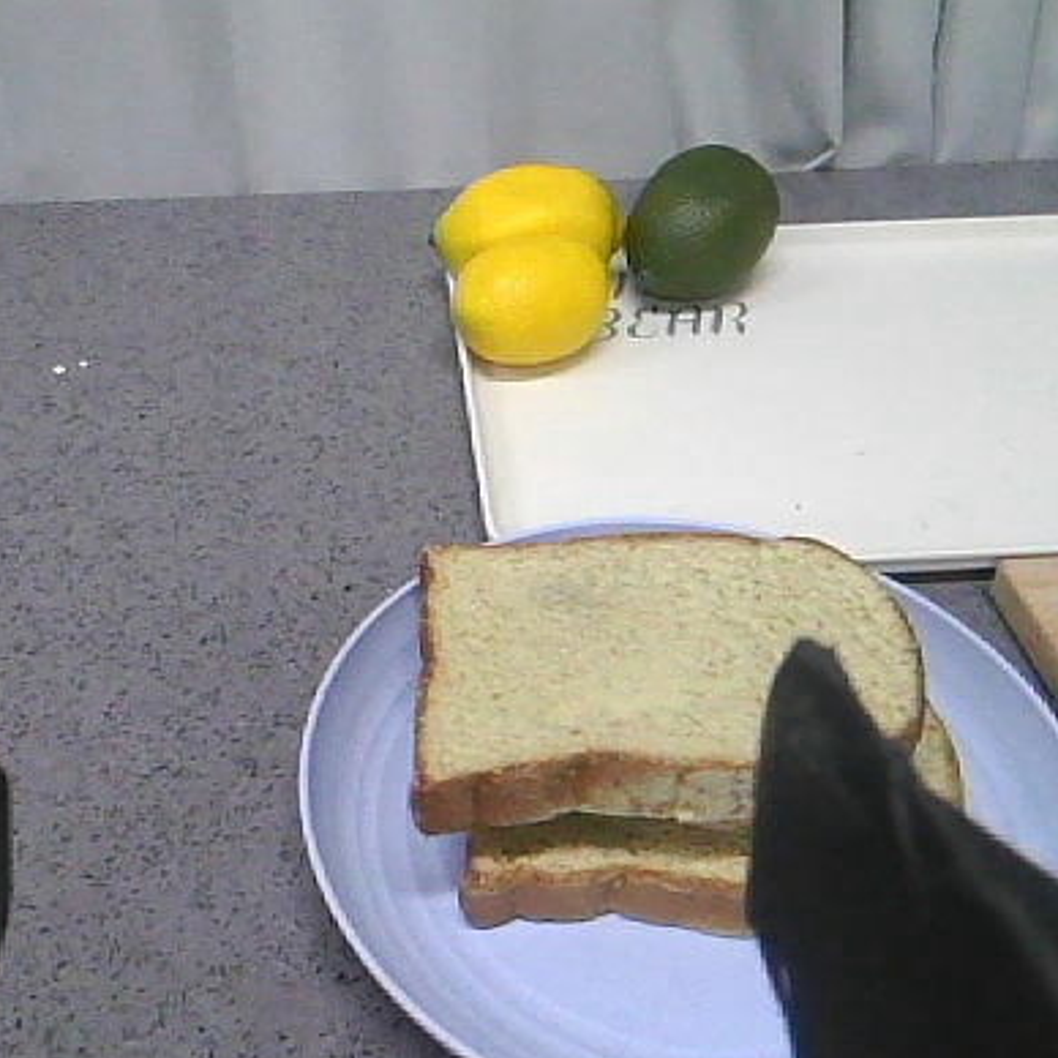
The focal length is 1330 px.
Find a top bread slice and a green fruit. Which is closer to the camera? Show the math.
Top bread slice: pixel (598, 674), depth ≈ 37.5 cm
Green fruit: pixel (699, 224), depth ≈ 61.7 cm
Comparison: 37.5 < 61.7
Closer to the camera: top bread slice
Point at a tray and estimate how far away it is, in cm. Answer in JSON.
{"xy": [925, 394], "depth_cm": 58.6}
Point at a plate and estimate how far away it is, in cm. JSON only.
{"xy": [639, 1029], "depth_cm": 35.2}
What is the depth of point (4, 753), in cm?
43.5
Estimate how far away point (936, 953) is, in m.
0.084
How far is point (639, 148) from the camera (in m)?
0.774
